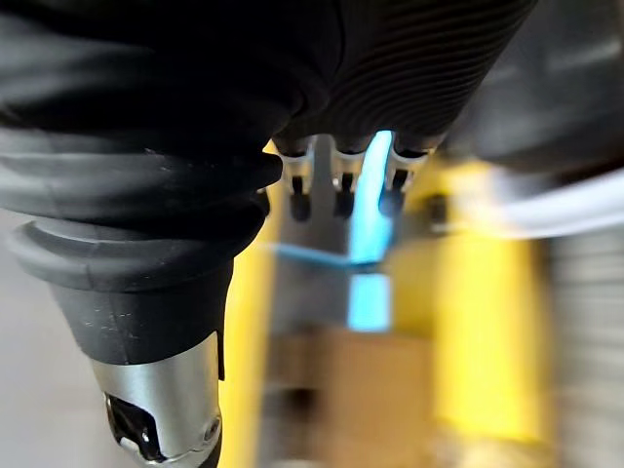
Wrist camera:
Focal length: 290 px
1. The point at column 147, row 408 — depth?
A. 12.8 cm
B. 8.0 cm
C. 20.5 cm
B.
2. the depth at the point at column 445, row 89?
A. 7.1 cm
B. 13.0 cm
A.
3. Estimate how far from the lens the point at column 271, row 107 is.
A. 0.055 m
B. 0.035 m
A.
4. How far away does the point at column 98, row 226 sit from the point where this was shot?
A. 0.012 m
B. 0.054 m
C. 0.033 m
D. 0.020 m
B.
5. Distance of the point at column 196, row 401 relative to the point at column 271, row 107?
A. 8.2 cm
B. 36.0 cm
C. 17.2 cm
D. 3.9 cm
A.
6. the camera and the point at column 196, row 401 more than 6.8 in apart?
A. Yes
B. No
B.
